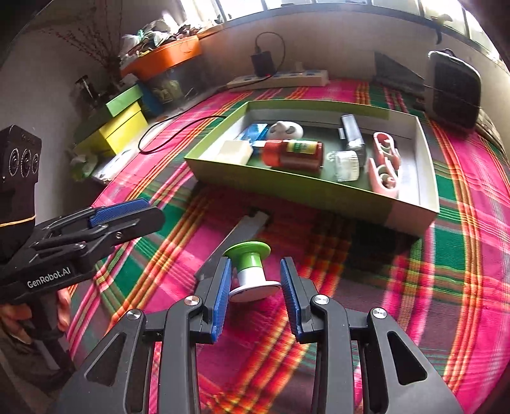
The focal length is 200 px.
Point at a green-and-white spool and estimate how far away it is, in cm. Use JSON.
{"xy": [250, 271], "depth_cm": 11.4}
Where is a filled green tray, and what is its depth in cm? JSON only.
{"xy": [287, 181], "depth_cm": 15.1}
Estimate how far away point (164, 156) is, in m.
0.309
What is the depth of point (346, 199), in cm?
13.2
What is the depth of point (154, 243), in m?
0.187
